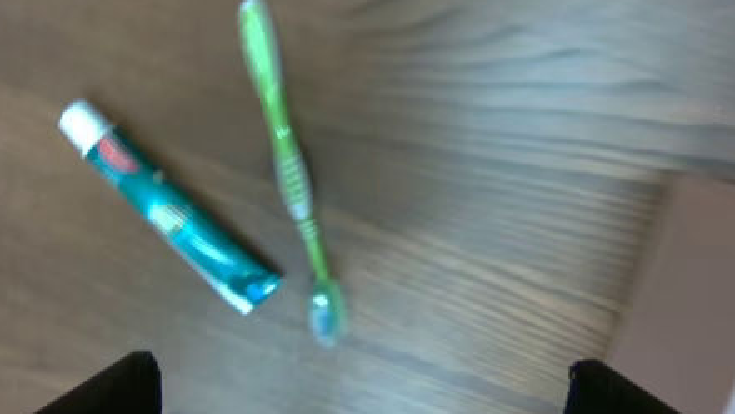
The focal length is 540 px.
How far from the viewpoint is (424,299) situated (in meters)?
0.326

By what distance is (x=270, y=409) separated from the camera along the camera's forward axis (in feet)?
1.157

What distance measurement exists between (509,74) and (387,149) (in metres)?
0.078

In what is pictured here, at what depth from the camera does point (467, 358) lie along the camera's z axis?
33.4 centimetres

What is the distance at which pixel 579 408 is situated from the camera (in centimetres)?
9.2

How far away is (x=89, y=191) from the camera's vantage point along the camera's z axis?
1.064ft

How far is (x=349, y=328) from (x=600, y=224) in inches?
6.29

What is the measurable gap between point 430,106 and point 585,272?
132mm

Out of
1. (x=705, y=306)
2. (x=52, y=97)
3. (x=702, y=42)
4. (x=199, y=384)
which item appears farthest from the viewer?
(x=199, y=384)

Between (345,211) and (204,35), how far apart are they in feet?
0.414

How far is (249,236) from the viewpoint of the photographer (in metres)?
0.324

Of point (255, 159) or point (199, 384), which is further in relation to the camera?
point (199, 384)

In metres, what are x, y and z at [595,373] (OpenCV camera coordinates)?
(0.036, 0.026, 0.087)

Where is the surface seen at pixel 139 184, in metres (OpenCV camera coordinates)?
(-0.127, -0.013, 0.301)

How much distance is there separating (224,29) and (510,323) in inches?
9.33

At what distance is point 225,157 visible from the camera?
313mm

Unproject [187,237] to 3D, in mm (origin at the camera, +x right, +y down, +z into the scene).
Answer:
(-102, 17, 306)

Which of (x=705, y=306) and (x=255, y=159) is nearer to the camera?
(x=705, y=306)

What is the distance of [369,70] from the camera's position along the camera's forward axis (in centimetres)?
29.5

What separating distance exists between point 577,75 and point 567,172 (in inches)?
2.09

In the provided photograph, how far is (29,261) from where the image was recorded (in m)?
0.339

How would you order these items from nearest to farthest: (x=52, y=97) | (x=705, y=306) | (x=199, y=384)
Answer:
1. (x=705, y=306)
2. (x=52, y=97)
3. (x=199, y=384)

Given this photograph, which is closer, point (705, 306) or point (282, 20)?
point (705, 306)
